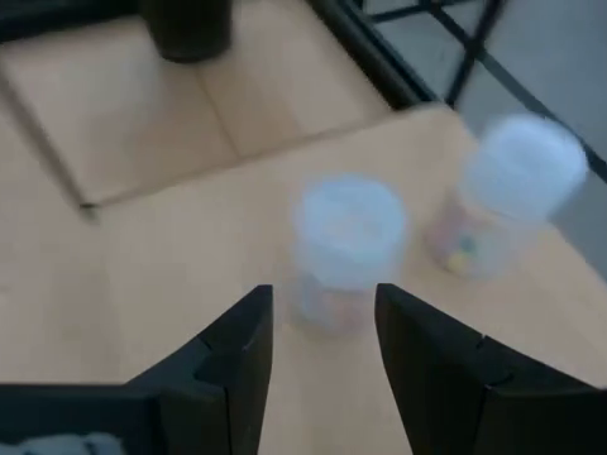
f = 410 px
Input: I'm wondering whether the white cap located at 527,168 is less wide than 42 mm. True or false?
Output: true
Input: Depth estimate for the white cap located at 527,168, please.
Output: Around 130 mm.
